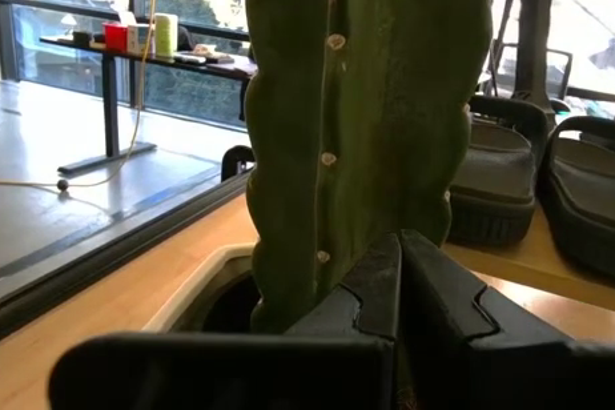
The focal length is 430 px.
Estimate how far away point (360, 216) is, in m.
0.115
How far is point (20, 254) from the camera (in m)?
1.852
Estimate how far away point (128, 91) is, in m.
3.765
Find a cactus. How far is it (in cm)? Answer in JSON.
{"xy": [356, 117], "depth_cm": 10.5}
